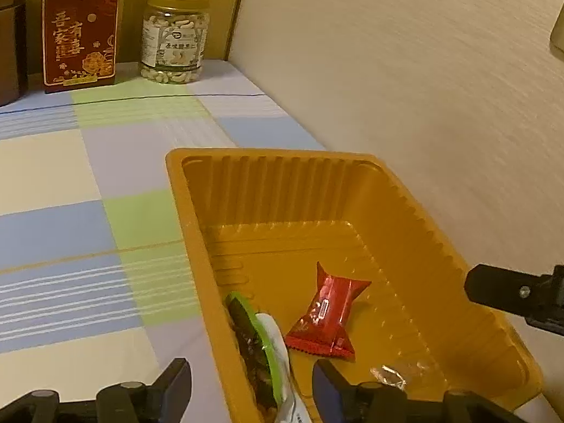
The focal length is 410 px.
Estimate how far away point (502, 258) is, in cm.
33.2
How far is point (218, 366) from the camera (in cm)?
19.8
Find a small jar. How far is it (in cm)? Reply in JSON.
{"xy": [175, 17], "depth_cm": 49.9}
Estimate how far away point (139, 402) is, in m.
0.098
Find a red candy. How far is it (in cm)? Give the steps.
Pixel: (319, 333)
Edge pixels: (316, 354), (344, 277)
Size in pixels = sqrt((344 - 316)^2 + (354 - 277)^2) = 82 px
Actual size: about 5.8 cm
Depth = focal length * actual size / size in pixels = 410 * 5.8 / 82 = 29.0 cm
